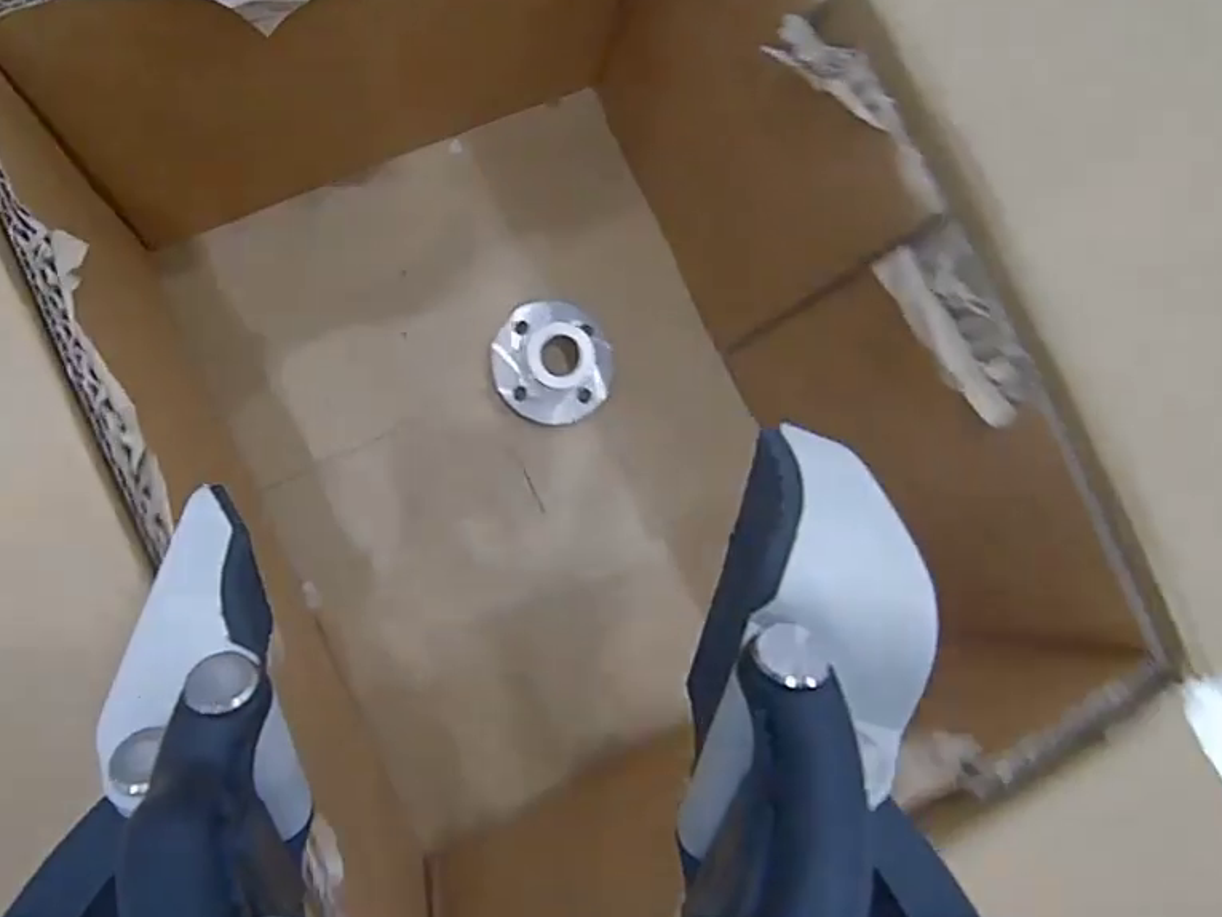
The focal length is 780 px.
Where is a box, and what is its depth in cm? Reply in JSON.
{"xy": [914, 71], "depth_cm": 21.1}
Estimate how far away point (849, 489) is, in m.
0.10
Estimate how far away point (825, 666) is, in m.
0.08
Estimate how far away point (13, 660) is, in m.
0.16
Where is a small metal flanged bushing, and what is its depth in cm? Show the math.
Pixel: (553, 357)
Edge pixels: (551, 301), (551, 424)
Apparent span = 424 - 301 = 123 px
Actual span ≈ 5.6 cm
Depth = focal length × actual span / apparent span = 780 × 5.6 / 123 = 35.5 cm
